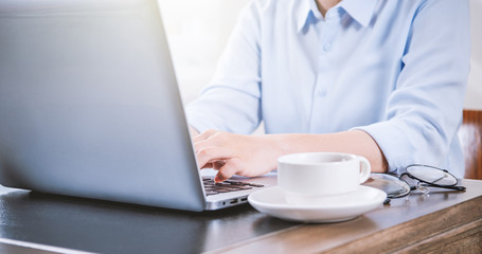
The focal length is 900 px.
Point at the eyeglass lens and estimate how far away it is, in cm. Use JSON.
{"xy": [431, 175], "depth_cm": 112.4}
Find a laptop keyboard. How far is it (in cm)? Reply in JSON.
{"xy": [227, 186], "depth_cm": 110.8}
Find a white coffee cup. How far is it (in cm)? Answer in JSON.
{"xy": [320, 175], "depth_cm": 93.9}
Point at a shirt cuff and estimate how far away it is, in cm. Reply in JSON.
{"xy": [391, 144], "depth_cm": 131.1}
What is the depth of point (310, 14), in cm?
169.9
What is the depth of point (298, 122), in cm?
176.3
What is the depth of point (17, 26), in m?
1.018
